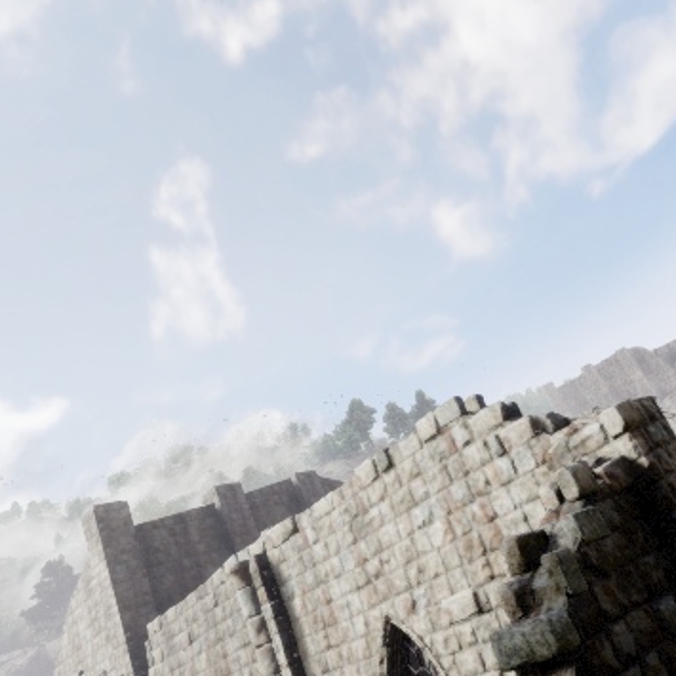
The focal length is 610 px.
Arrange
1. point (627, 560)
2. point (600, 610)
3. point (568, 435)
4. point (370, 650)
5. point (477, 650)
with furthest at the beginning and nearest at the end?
point (370, 650)
point (477, 650)
point (568, 435)
point (627, 560)
point (600, 610)

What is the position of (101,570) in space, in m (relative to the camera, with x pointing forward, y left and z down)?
(22.95, 8.50, 8.56)

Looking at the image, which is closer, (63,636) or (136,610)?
(136,610)

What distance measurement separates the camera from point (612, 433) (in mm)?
8032

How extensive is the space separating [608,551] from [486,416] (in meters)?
3.46

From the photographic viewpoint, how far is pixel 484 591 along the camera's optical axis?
993 centimetres

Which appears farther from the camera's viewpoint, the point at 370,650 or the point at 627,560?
the point at 370,650

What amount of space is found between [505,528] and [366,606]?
4.02 meters

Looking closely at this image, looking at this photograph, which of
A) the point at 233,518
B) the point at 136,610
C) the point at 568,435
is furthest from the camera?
the point at 233,518

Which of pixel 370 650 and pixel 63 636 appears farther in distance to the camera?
pixel 63 636

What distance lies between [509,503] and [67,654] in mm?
24040

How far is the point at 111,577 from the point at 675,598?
20.4 m

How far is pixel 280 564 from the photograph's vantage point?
1438 centimetres

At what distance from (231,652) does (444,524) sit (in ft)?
28.4

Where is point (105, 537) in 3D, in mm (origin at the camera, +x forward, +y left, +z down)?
(23130, 8423, 7440)

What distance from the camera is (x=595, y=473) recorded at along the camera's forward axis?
756 centimetres

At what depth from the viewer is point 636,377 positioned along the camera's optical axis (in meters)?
67.5

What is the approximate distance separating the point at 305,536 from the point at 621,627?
8.51 m

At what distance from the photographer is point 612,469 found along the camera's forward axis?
24.8 ft

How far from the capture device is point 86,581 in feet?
81.0

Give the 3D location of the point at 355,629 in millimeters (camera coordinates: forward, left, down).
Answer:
(12428, -390, 6021)

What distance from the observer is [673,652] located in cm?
638

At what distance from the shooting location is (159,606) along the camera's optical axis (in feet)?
75.9
